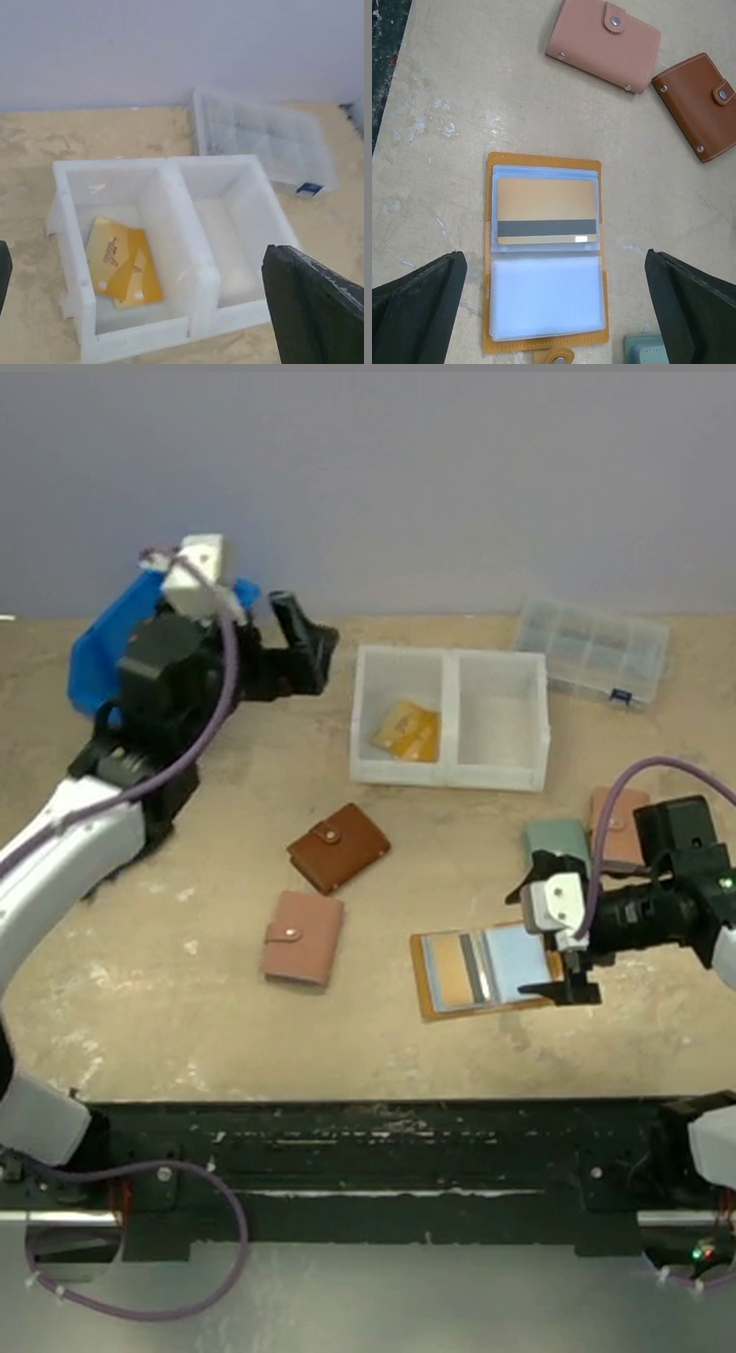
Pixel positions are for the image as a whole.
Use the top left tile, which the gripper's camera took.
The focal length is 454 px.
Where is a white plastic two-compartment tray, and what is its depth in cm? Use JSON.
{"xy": [166, 164], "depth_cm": 47.9}
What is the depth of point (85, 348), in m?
0.38
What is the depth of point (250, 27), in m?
0.58
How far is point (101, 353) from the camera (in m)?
0.39
